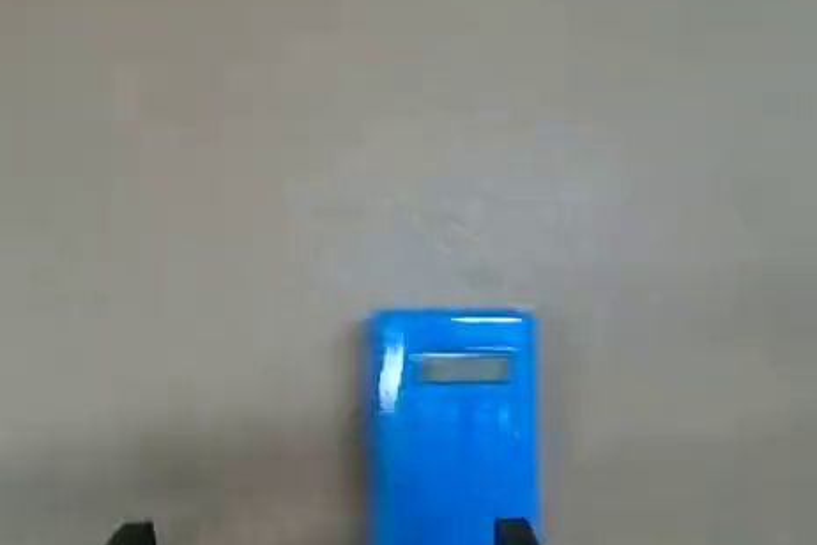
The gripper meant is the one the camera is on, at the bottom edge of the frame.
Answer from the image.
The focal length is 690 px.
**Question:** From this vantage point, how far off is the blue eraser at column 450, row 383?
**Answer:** about 23 centimeters

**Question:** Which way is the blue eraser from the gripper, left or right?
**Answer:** right

